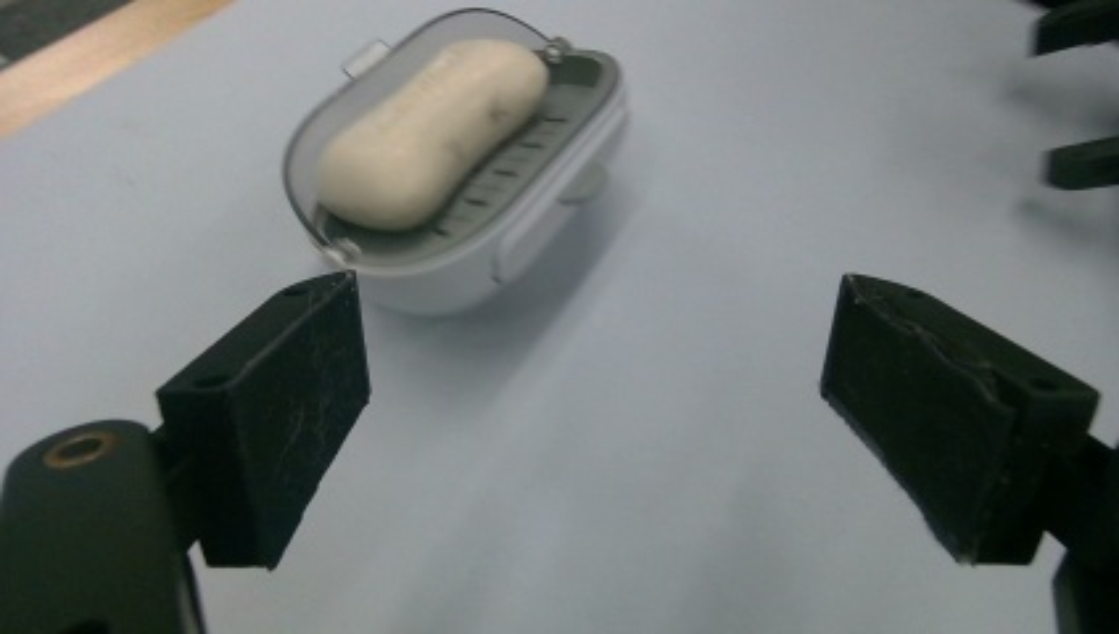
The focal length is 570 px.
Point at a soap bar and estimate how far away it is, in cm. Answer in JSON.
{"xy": [397, 159], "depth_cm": 17.5}
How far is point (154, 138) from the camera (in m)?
0.247
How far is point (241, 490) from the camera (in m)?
0.070
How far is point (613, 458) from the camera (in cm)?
20.5
